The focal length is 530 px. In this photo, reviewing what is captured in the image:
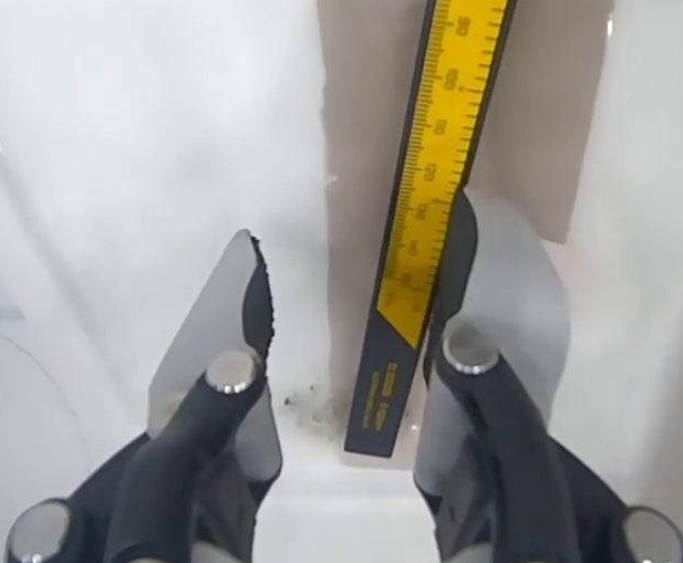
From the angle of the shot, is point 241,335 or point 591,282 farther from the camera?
point 591,282

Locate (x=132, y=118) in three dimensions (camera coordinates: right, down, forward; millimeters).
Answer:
(-49, -38, 123)

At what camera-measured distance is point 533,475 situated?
2.80 inches

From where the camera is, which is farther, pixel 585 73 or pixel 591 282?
pixel 591 282

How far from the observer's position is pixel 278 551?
9.62 inches

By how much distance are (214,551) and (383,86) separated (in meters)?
0.090

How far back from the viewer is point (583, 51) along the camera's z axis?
0.101 m

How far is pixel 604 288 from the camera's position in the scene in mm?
136

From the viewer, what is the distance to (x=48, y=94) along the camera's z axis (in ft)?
0.398

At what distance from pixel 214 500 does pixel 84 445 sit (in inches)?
6.32

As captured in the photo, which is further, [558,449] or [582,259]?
[582,259]

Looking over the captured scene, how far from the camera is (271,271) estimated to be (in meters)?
0.146

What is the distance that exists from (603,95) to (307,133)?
0.210ft

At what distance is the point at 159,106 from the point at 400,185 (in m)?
0.059

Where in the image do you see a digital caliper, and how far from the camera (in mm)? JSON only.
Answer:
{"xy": [457, 70], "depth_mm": 99}

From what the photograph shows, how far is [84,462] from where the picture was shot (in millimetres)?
219

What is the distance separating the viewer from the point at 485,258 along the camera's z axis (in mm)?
99

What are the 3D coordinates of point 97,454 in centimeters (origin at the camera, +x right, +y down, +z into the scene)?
(-9.6, 6.9, 21.4)
